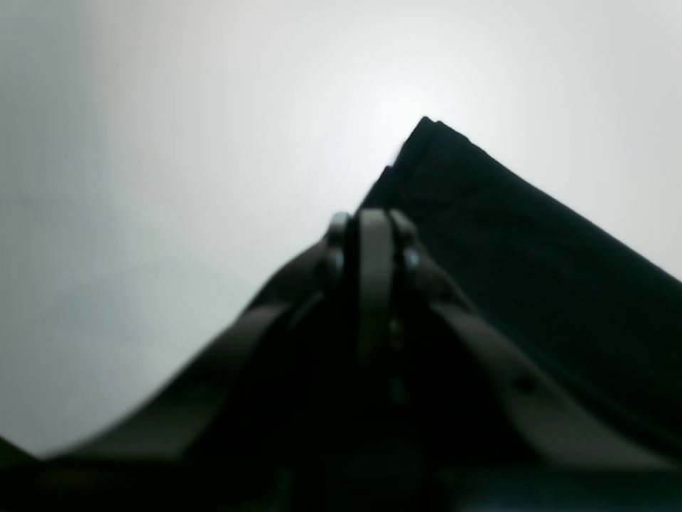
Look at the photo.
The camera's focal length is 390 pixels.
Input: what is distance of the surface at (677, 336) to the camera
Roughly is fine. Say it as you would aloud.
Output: Twenty-two centimetres.
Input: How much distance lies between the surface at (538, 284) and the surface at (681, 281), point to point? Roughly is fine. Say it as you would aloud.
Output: Nine centimetres.
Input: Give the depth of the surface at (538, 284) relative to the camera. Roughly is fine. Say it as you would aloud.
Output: Twenty-two centimetres.
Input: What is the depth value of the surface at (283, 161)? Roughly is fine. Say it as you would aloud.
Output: Nineteen centimetres.
